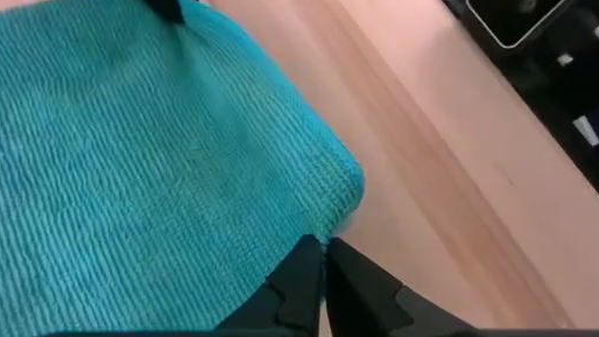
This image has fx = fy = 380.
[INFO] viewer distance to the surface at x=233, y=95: 0.140 meters
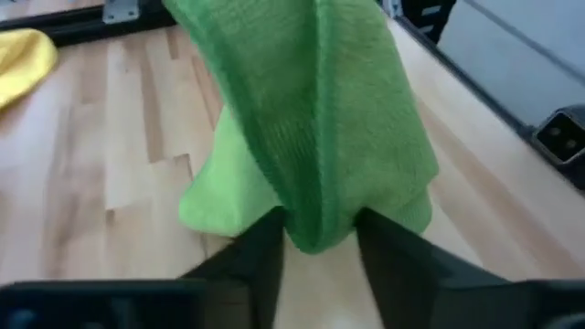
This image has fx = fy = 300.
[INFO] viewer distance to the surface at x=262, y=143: 0.095 meters
